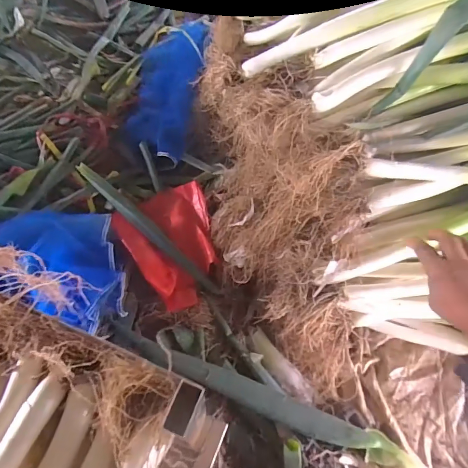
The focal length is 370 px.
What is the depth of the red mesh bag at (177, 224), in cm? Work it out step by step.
Endpoints: (151, 197), (197, 302)
True size ≈ 23.1 cm
Size in the image = √((197 - 151)² + (302 - 197)²) = 115 px
Distance = focal length · true size / size in the image = 370 · 23.1 / 115 = 74.3 cm
